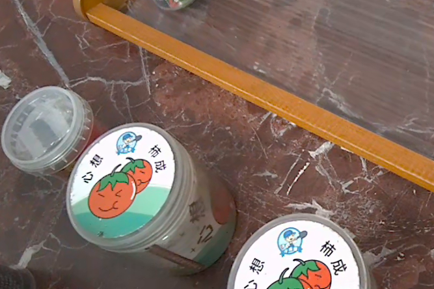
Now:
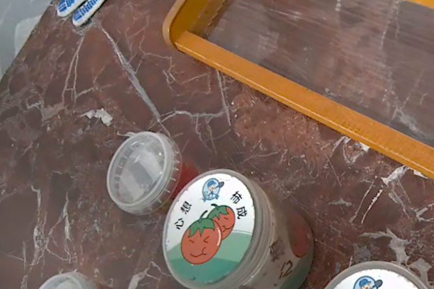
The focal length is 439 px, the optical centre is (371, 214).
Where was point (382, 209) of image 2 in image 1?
[309, 181]
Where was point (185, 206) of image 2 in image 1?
[95, 159]
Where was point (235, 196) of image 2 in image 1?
[153, 150]
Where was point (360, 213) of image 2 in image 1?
[286, 185]
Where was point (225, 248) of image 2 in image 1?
[139, 202]
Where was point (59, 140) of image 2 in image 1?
out of view
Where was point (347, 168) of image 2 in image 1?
[274, 141]
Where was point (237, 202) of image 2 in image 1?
[156, 156]
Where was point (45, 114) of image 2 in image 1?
out of view
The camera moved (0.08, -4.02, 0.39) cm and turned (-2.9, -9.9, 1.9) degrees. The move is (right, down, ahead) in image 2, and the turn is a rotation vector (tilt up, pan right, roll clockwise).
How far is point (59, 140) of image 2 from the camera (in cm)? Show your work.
Match in image 1: out of view, so can't triangulate
Depth by eye ≈ 52.6 cm
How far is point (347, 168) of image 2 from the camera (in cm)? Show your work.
Match in image 1: (274, 141)
Lens distortion: small, but non-square pixels can throw off triangulation
Depth by eye ≈ 39.0 cm
